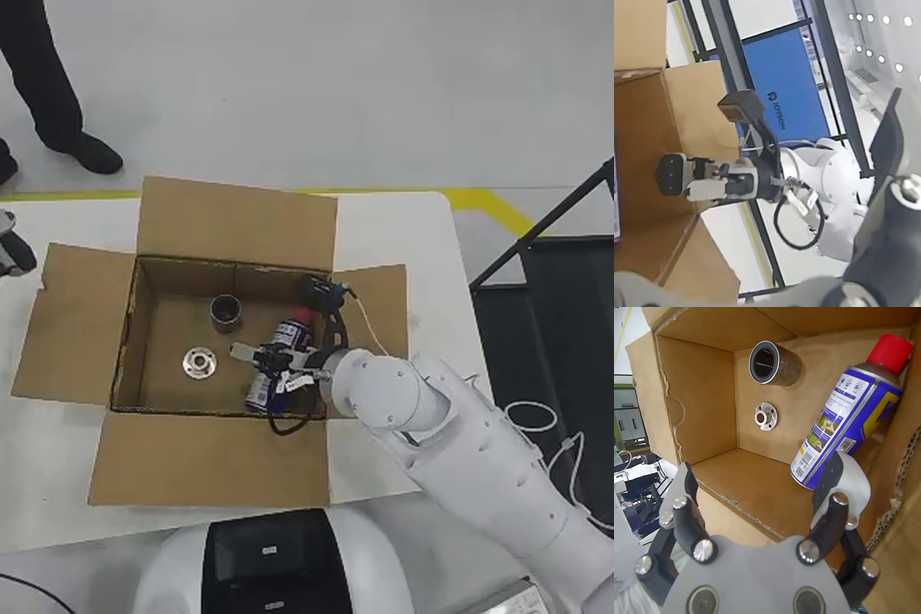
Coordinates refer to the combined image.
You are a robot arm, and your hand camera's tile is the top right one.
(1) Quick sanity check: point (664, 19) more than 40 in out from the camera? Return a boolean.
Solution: False
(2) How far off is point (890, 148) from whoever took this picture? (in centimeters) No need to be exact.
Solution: 11 cm
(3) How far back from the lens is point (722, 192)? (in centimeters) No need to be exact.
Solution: 42 cm
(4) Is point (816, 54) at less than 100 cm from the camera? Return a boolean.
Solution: False
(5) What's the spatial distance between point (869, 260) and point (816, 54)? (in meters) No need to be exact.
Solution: 3.23 m
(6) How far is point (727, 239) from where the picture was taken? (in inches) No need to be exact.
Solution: 121 in
